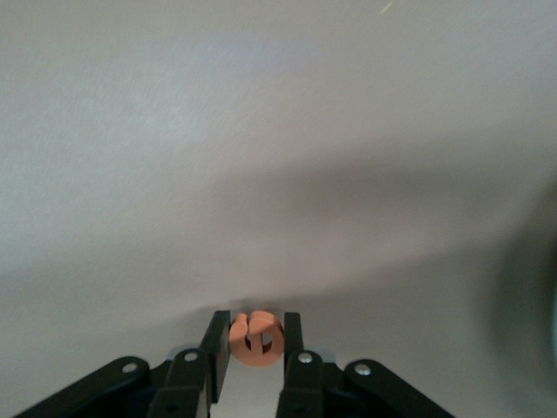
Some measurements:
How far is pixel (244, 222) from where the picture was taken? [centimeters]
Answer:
16.6 centimeters
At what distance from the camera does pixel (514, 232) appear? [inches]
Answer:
6.3 inches
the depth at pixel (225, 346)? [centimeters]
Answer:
14.9 centimeters
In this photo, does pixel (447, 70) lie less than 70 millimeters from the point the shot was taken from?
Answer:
Nope
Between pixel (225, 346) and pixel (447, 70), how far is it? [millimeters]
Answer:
158 millimeters
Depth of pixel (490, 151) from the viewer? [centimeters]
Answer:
15.6 centimeters
